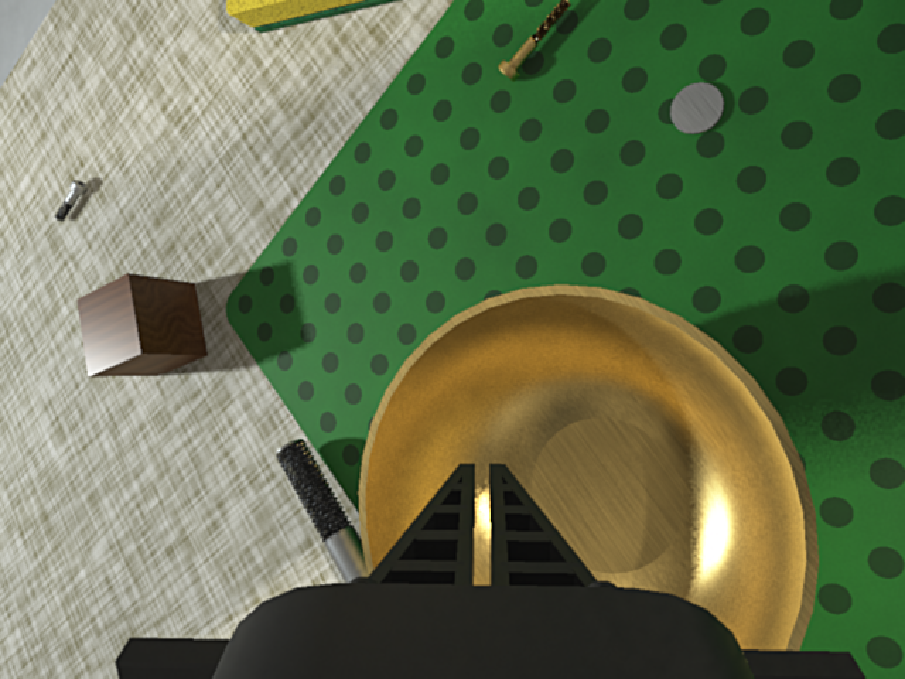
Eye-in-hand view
How far off are the gripper fingertips from the bowl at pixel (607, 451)?
(A) 22.9 cm
(B) 12.0 cm
(C) 43.7 cm
(B)
How far off are the gripper fingertips from the bolt at pixel (71, 198)?
(A) 23.1 cm
(B) 38.5 cm
(B)
How far off are the gripper fingertips from the coin?
(A) 7.2 cm
(B) 17.6 cm
(C) 11.3 cm
(B)
How far off are the gripper fingertips from pixel (699, 410)?
(A) 7.2 cm
(B) 4.5 cm
(C) 11.4 cm
(C)
How far off are the gripper fingertips from the bolt at pixel (323, 509)?
(A) 17.4 cm
(B) 37.7 cm
(C) 25.6 cm
(D) 11.8 cm
(A)
